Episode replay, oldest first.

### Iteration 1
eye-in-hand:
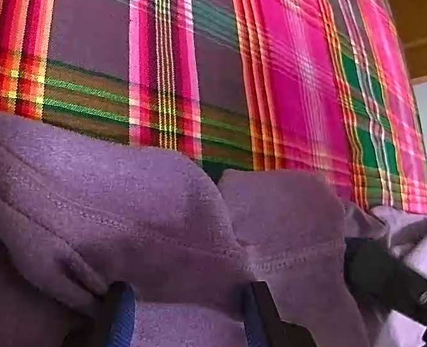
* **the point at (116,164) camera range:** 12 centimetres
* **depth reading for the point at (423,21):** 121 centimetres
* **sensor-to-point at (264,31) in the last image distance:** 24 centimetres

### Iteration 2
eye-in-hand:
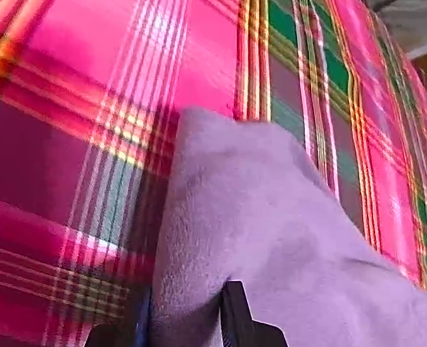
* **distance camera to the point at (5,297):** 10 centimetres
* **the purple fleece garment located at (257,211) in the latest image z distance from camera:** 16 centimetres

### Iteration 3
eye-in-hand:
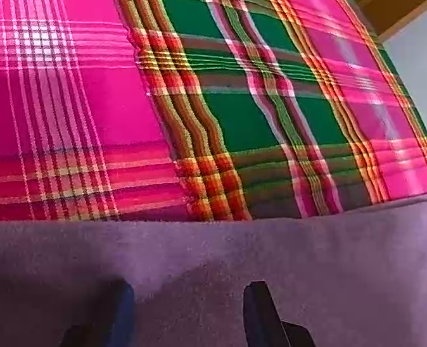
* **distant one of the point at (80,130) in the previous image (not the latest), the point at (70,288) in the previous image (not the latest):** the point at (80,130) in the previous image (not the latest)

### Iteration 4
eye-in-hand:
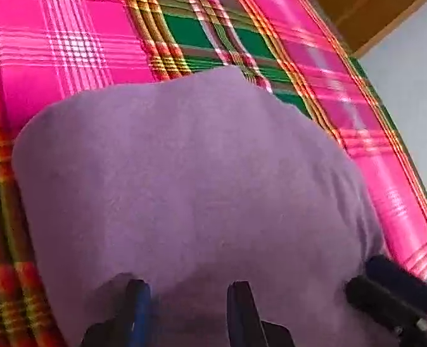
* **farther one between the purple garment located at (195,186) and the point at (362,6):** the point at (362,6)
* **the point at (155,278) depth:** 13 centimetres
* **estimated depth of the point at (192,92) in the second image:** 19 centimetres
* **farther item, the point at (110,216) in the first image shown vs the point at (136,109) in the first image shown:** the point at (136,109) in the first image shown
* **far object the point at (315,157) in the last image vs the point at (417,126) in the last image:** the point at (417,126) in the last image
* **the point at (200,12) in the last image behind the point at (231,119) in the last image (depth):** 12 centimetres
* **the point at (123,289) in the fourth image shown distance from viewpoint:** 12 centimetres
